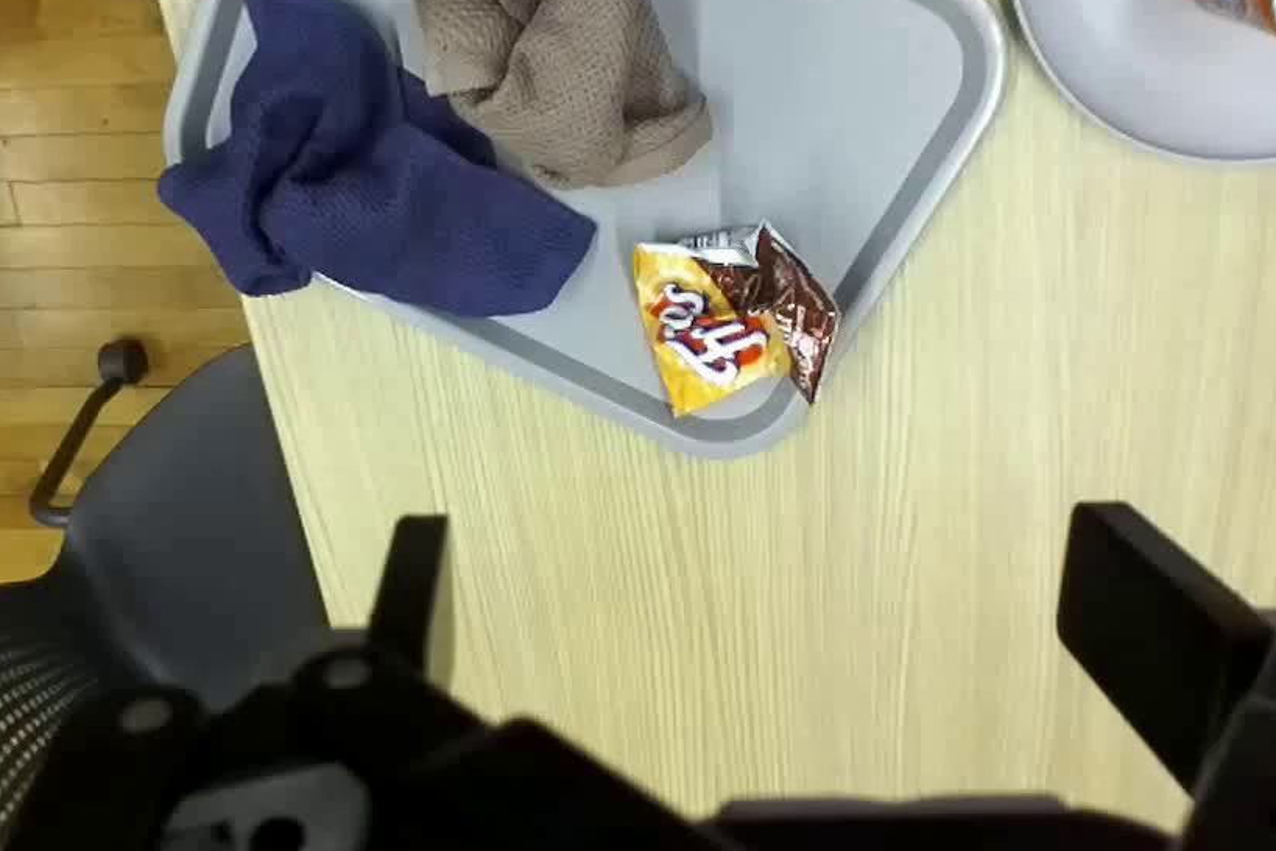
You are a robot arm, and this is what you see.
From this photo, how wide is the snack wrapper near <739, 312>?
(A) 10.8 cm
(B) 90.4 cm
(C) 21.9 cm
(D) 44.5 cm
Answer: (A) 10.8 cm
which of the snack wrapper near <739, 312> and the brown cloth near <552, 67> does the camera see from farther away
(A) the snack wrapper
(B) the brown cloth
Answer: (A) the snack wrapper
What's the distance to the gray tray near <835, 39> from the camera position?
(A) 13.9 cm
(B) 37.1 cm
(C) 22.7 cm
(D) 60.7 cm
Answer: (D) 60.7 cm
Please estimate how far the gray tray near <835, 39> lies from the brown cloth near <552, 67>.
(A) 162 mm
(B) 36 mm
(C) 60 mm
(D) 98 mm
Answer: (A) 162 mm
